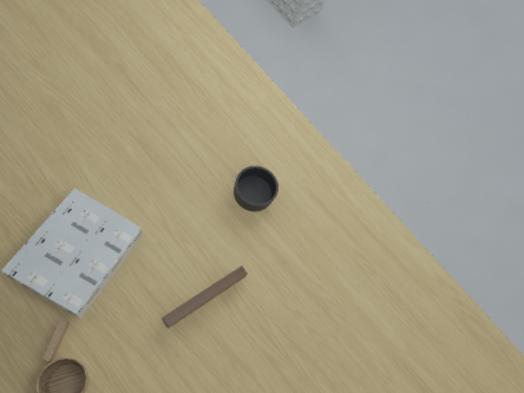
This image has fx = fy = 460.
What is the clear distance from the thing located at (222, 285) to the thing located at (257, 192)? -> 108 mm
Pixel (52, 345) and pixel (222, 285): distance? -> 254 mm
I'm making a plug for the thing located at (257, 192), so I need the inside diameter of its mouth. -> 71 mm
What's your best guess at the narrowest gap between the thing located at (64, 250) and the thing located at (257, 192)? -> 172 mm
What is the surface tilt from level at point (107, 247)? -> 0°
